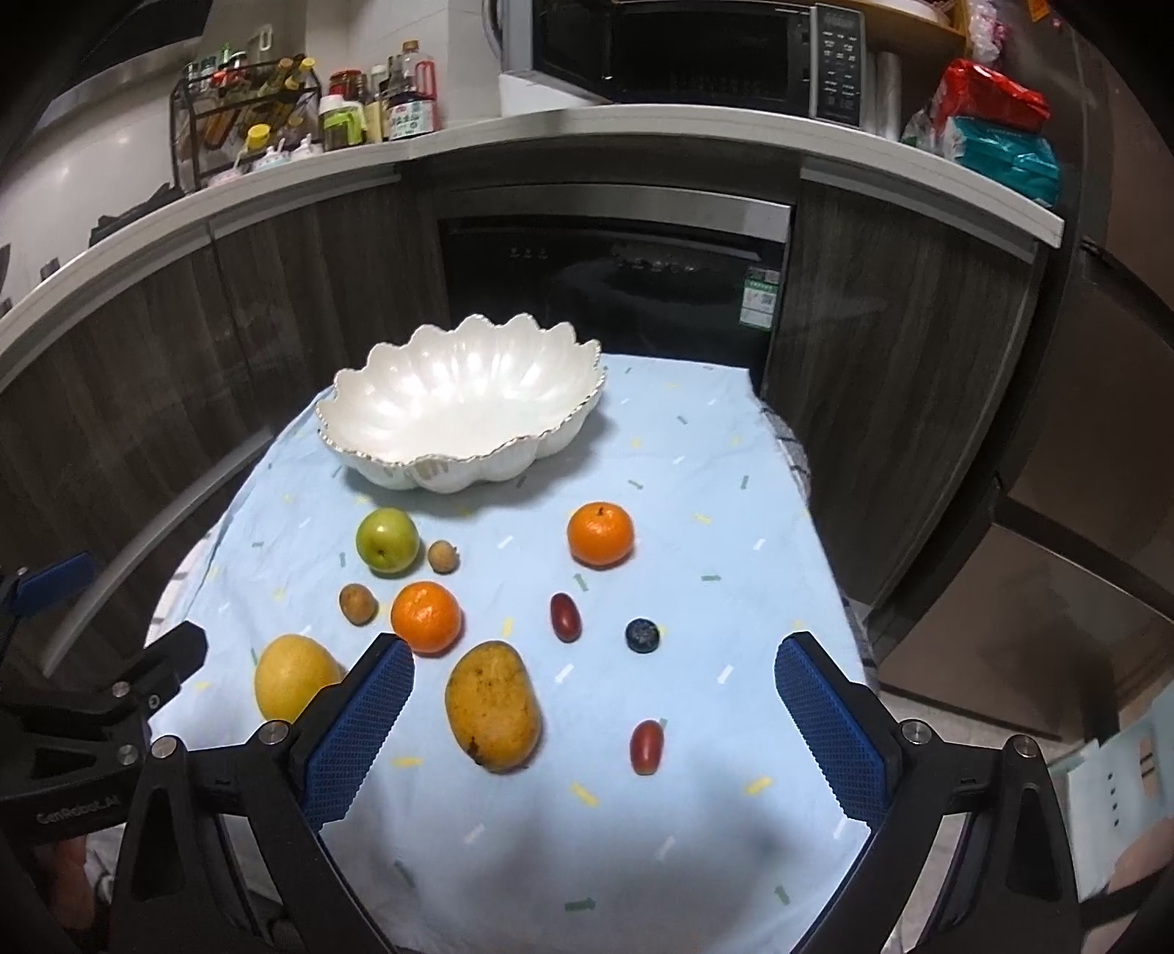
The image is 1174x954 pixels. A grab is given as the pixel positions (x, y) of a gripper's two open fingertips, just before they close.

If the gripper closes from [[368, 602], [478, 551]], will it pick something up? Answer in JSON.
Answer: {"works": false, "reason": "misses"}

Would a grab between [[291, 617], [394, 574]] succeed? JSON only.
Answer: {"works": false, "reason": "finger_hits_object"}

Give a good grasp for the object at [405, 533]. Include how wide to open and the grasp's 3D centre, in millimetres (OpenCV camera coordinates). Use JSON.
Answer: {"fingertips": [[341, 572], [445, 532]], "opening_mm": 88, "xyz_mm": [-150, 34, 312]}

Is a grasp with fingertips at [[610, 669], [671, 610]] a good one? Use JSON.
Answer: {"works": true}

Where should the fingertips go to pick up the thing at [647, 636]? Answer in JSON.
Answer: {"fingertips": [[621, 597], [665, 682]]}

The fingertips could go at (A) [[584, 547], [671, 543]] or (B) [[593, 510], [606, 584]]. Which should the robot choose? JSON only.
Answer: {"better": "B", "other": "finger_hits_object"}

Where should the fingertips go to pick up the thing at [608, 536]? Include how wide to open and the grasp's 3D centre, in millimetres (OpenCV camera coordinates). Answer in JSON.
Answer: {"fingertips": [[549, 536], [653, 545]], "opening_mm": 75, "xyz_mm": [4, 25, 324]}

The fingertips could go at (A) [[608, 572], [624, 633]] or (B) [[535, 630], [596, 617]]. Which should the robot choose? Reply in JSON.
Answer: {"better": "B", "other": "misses"}

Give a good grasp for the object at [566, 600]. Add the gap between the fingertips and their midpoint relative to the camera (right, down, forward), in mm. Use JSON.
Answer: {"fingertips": [[534, 625], [594, 613]], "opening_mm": 39, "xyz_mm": [-19, 71, 281]}

